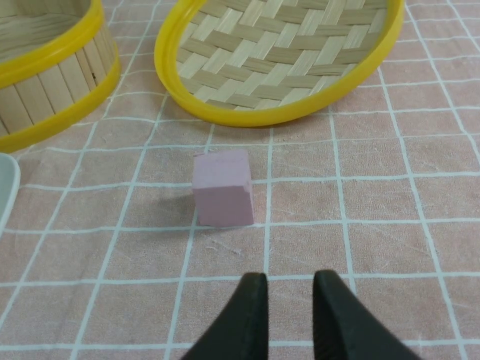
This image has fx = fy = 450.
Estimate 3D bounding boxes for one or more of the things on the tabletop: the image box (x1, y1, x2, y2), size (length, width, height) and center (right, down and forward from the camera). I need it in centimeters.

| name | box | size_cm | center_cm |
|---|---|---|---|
| pink cube | [192, 150, 254, 228] | [3.6, 3.3, 3.6] | [-0.9, 0.8, 29.0] |

